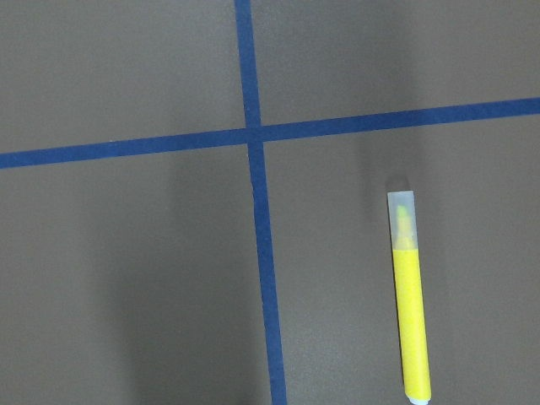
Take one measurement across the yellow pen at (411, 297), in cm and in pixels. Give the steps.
Actual span ~ 1.5 cm
Opposite edges: (397, 299), (422, 297)
Span in pixels = sqrt((422 - 397)**2 + (299 - 297)**2) = 25 px
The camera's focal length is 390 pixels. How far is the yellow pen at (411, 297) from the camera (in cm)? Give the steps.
Depth = focal length * actual span / span in pixels = 390 * 1.5 / 25 = 23.4 cm
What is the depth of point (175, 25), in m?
0.249
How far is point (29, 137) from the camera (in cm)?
25.9
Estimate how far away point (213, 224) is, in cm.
25.5
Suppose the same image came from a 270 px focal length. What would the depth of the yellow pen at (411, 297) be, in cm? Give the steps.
Depth = focal length * actual span / span in pixels = 270 * 1.5 / 25 = 16.2 cm
